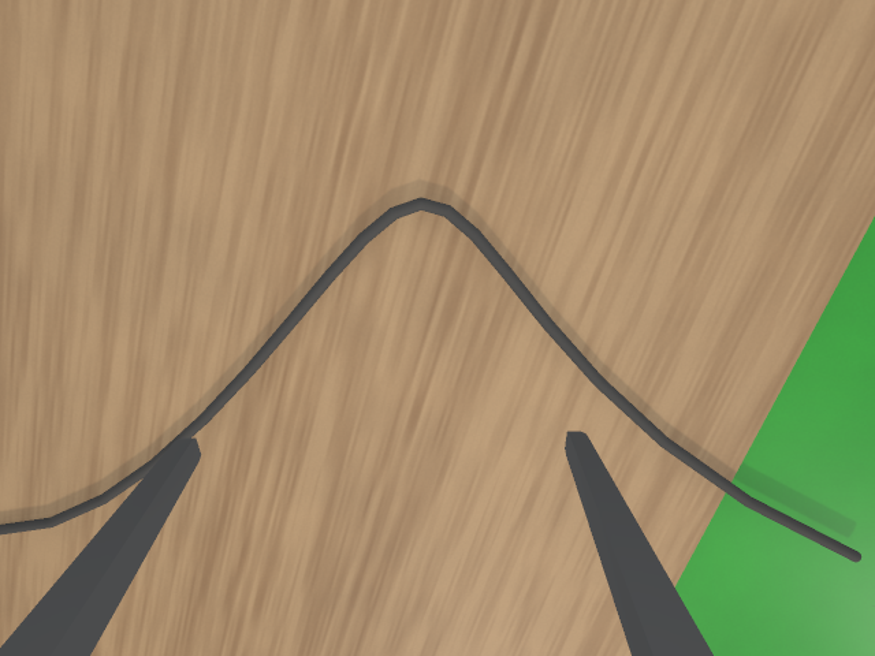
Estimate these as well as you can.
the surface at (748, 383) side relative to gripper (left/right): Right
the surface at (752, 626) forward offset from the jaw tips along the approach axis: 0.043 m
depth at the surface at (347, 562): 0.184 m
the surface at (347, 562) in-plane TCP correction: 0.023 m left, 0.103 m down
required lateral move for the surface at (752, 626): Right
